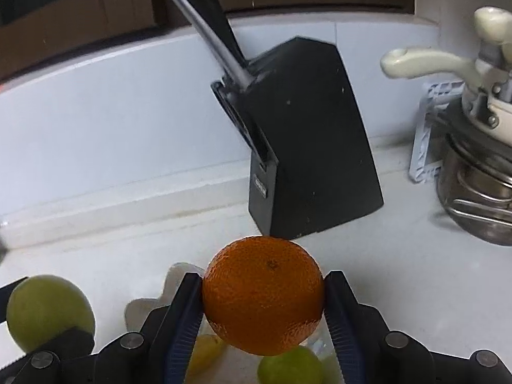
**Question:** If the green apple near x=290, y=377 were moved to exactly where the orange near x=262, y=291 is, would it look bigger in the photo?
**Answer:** Yes.

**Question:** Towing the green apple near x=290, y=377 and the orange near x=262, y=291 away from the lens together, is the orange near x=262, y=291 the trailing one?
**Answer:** Yes.

